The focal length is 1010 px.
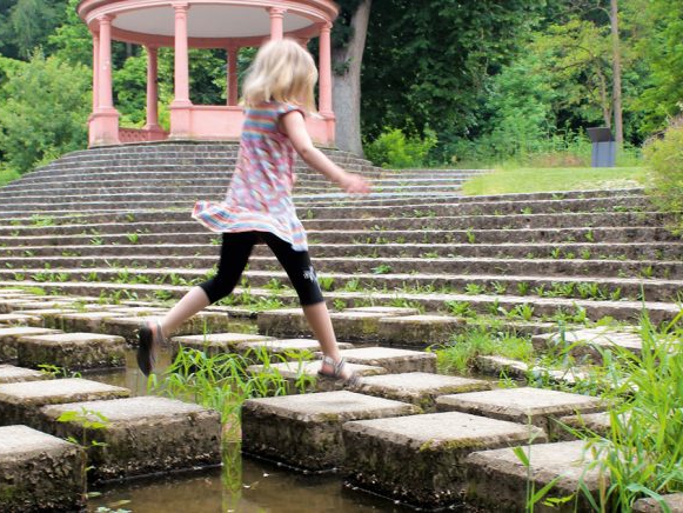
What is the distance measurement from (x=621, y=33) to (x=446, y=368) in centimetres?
3603

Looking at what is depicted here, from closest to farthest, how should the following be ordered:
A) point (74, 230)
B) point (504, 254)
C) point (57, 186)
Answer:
point (504, 254), point (74, 230), point (57, 186)

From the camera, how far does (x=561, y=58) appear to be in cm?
3472

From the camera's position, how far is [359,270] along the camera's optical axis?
414 inches

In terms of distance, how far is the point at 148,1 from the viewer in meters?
22.6

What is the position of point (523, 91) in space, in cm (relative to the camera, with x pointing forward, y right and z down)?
(3812, 691, -627)

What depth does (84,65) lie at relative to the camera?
41.7 meters

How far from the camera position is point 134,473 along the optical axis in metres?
3.35

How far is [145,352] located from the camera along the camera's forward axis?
4367 mm

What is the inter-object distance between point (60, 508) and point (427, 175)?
1822 cm

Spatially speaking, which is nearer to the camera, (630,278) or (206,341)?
(206,341)

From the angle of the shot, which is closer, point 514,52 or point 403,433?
point 403,433

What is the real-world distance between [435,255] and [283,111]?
21.1ft

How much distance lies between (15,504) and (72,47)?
42191 millimetres

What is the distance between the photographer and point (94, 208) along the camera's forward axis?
18.5 meters

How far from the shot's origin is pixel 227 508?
3006 mm

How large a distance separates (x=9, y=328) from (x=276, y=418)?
3176mm

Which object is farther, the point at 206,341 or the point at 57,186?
the point at 57,186

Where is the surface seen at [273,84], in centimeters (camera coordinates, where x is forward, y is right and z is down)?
(420, -28, -71)

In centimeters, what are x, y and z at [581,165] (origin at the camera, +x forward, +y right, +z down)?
(2397, 573, -218)

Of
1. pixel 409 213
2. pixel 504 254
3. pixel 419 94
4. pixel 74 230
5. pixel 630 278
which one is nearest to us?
pixel 630 278

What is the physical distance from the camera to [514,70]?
37.8 metres

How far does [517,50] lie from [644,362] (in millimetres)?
25261
